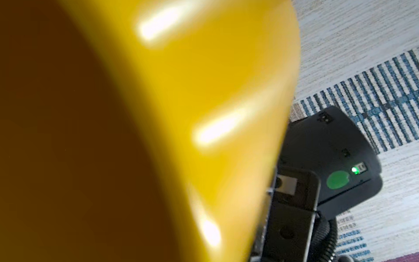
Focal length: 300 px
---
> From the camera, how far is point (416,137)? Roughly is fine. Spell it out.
Seventy-five centimetres.
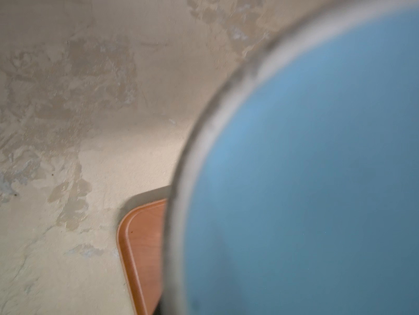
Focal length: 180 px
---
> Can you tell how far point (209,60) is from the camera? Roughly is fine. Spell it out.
Twenty-three centimetres.
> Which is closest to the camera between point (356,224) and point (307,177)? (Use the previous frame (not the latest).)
Point (307,177).
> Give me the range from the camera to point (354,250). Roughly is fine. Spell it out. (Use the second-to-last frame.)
Seventy-seven centimetres.
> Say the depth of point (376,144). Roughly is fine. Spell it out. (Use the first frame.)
Seventy-six centimetres.
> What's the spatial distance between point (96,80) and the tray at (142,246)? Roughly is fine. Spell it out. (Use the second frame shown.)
Twenty centimetres.
